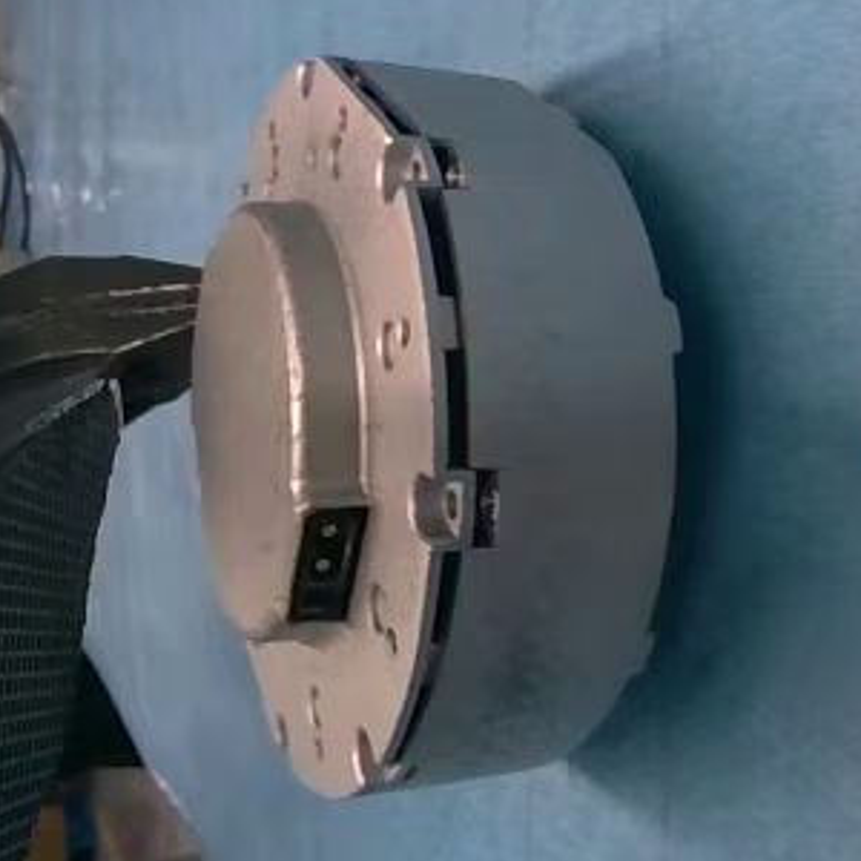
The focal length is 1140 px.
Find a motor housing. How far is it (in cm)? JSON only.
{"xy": [543, 431], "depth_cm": 11.7}
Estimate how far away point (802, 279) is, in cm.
12.4
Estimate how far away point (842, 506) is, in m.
0.117
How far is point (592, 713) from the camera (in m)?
0.129
